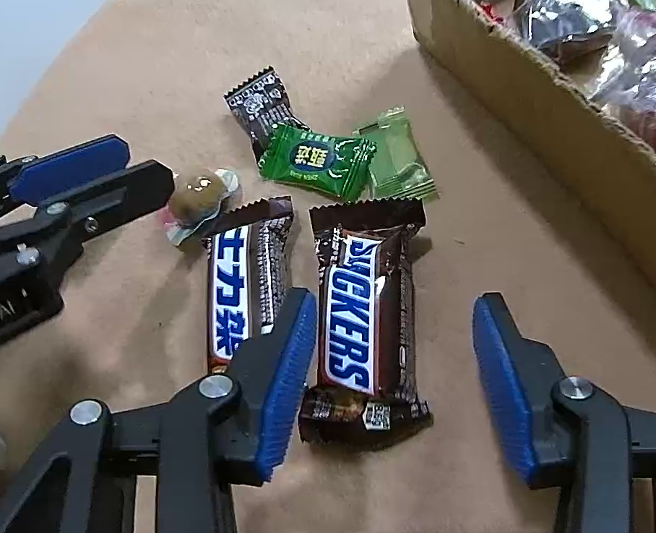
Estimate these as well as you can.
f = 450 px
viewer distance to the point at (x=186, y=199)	179 mm
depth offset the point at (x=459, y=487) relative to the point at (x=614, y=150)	35 mm
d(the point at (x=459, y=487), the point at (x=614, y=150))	109 mm
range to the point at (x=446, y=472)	128 mm
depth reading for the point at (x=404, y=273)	142 mm
